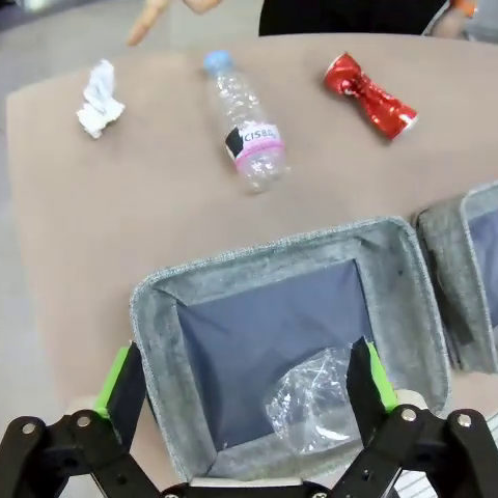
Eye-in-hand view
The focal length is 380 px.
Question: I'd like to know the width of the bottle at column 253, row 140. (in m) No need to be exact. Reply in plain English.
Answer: 0.05 m

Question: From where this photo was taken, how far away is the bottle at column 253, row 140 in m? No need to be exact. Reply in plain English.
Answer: 0.37 m or so.

